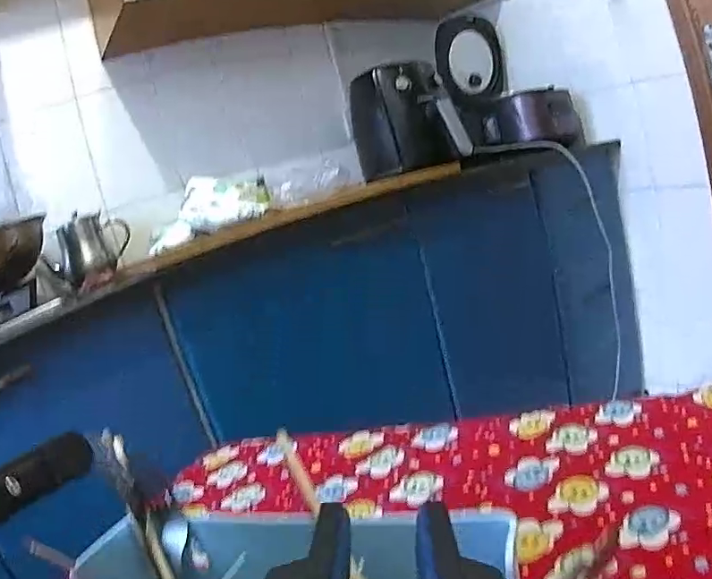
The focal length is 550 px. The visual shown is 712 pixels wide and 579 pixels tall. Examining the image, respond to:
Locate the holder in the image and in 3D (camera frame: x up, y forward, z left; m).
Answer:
(243, 547), at (-0.116, 0.227, 0.053)

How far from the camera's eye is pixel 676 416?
1.214ft

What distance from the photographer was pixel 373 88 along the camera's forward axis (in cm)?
125.2

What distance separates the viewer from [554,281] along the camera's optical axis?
1244 mm

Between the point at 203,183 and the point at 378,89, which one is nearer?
the point at 203,183

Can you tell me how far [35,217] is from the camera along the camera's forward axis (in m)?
0.83

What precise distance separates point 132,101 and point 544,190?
99.5cm

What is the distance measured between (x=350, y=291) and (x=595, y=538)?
26.94 inches

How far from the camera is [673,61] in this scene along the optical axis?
1.16 metres

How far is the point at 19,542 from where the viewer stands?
2.008ft

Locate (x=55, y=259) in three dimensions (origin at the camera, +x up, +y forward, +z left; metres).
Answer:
(0.088, 1.091, 0.663)

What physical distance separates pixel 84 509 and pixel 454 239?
81.2 cm

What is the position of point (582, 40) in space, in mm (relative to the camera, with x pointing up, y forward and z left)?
(728, 1349, -619)

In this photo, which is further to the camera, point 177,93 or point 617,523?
point 177,93

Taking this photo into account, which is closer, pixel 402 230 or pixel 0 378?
pixel 0 378

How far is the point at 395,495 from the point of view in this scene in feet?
1.28

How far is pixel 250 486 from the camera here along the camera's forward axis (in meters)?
0.47

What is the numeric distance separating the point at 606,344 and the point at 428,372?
65.4cm
